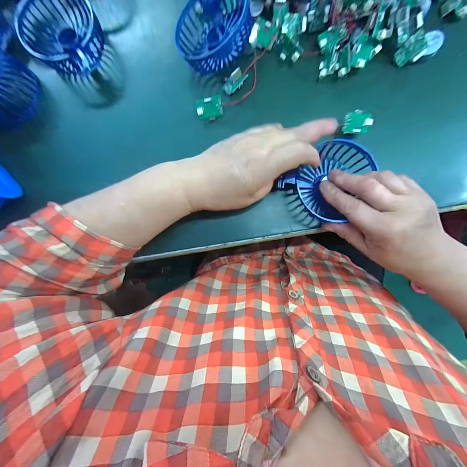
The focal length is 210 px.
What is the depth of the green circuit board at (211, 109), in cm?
25.6
